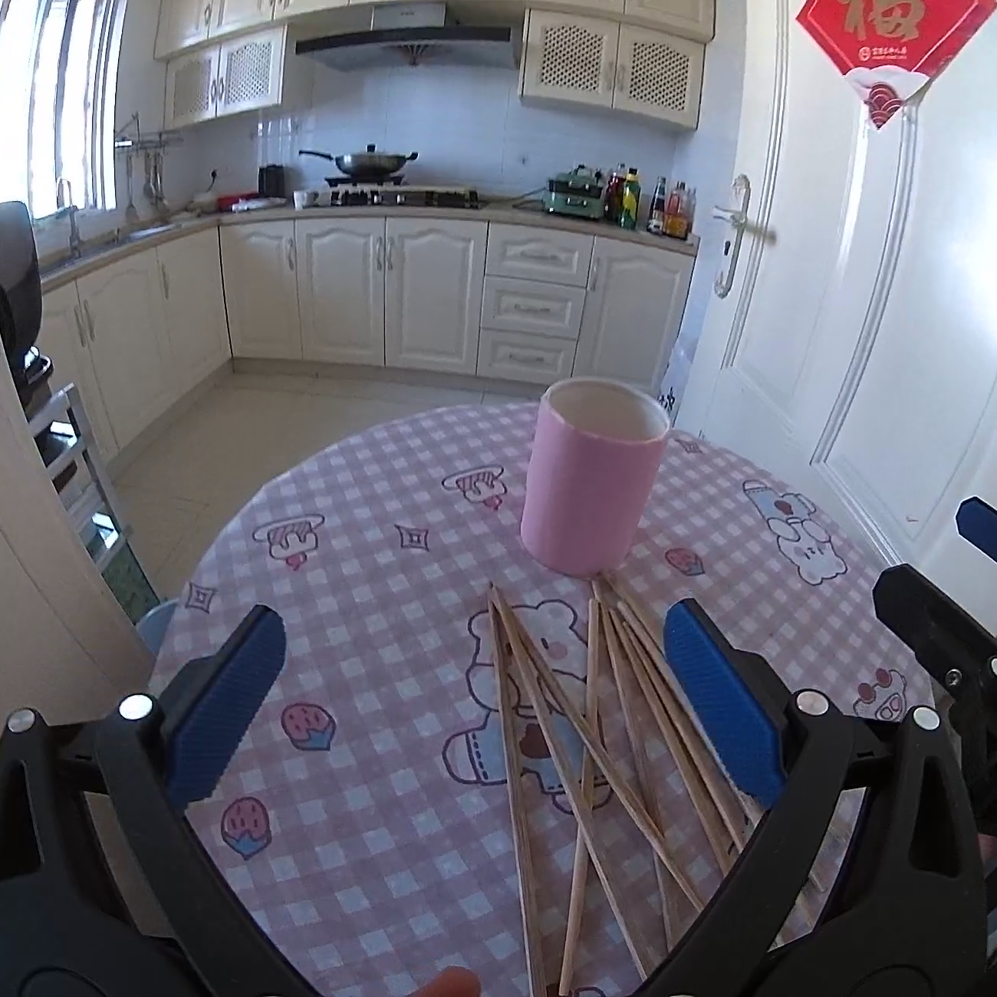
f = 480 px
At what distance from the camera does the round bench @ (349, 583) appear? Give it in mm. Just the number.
288
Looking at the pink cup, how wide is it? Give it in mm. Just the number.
77
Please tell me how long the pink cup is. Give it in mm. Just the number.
132
